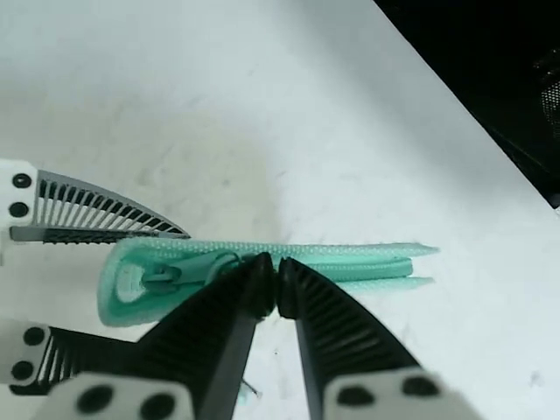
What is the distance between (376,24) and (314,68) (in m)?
0.090

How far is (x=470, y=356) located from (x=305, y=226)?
195 mm

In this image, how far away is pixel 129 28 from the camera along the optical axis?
329 millimetres

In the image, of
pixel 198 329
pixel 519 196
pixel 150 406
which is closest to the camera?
pixel 150 406

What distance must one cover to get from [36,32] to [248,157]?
189 mm

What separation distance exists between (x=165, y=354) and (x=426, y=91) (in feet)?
1.284

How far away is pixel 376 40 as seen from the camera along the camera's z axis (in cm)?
39.9

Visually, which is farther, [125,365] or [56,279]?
[56,279]

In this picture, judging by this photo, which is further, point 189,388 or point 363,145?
point 363,145

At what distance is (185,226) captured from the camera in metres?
0.315

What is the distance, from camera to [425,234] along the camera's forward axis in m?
0.375

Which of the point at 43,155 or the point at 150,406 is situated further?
the point at 43,155

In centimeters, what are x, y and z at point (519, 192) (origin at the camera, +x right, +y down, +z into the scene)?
(24.2, -1.9, 41.5)

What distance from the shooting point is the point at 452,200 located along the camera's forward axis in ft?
1.282

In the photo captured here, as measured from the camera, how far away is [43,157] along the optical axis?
0.294 m

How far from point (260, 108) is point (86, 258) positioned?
0.187 m

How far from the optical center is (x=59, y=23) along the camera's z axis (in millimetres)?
313

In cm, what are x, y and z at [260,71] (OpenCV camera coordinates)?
(-2.5, -12.5, 35.6)

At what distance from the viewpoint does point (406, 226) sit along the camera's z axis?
0.371m

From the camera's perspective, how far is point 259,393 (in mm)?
308

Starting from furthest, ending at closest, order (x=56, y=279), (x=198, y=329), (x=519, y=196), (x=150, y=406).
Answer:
1. (x=519, y=196)
2. (x=56, y=279)
3. (x=198, y=329)
4. (x=150, y=406)

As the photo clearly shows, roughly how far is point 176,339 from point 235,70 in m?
0.301

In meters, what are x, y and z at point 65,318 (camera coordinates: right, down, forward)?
(-0.158, 0.076, 0.281)
